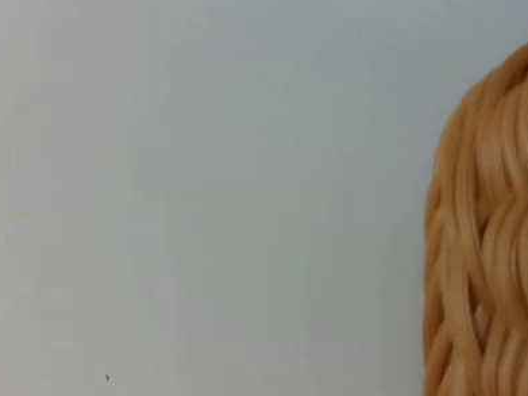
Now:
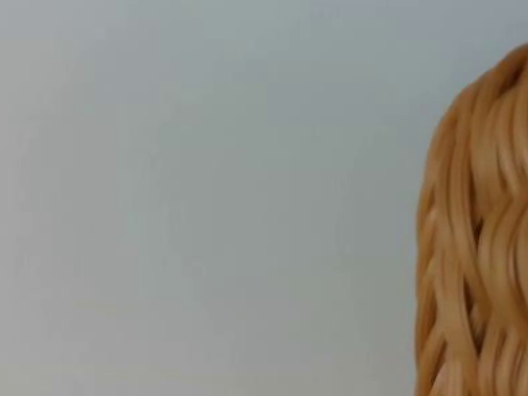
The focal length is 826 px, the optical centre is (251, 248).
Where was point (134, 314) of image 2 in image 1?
[108, 201]
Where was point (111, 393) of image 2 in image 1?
[75, 279]
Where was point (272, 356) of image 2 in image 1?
[241, 266]
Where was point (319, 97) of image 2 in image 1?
[323, 12]
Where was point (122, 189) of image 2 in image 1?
[111, 70]
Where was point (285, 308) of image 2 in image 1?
[261, 221]
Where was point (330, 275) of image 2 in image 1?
[309, 194]
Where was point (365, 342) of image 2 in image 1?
[333, 267]
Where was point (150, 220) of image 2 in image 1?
[137, 107]
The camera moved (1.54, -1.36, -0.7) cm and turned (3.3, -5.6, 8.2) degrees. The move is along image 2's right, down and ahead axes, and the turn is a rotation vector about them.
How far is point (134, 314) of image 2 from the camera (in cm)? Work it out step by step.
Match in image 1: (108, 201)
Lens distortion: small
Without the rotation = (108, 201) rotated by (-3.3, 5.6, -8.2) degrees = (188, 264)
Disparity in x = 188 - 134 = 54 px
Pixels from centre = 188 - 251 = -63 px
Depth = (focal length × move right - pixels from centre × move ahead) / disparity = (826 × 1.54 - (-63) × (-0.7)) / 54 = (1272.04 - 44.1) / 54 = 1227.94 / 54 = 22.7 cm
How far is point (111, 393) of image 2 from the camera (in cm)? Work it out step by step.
Match in image 1: (75, 279)
Lens distortion: small
Without the rotation = (75, 279) rotated by (-3.3, 5.6, -8.2) degrees = (167, 345)
Disparity in x = 167 - 111 = 56 px
Pixels from centre = 167 - 251 = -84 px
Depth = (focal length × move right - pixels from centre × move ahead) / disparity = (826 × 1.54 - (-84) × (-0.7)) / 56 = (1272.04 - 58.8) / 56 = 1213.24 / 56 = 21.7 cm
